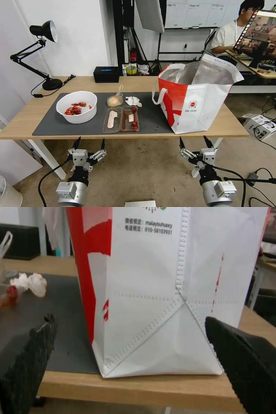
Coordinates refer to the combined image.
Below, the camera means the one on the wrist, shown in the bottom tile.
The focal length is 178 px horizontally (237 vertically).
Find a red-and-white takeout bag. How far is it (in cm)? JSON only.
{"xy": [161, 282], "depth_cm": 22.9}
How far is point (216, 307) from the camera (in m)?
0.244
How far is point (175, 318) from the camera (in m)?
0.241
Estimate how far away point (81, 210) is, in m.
0.230
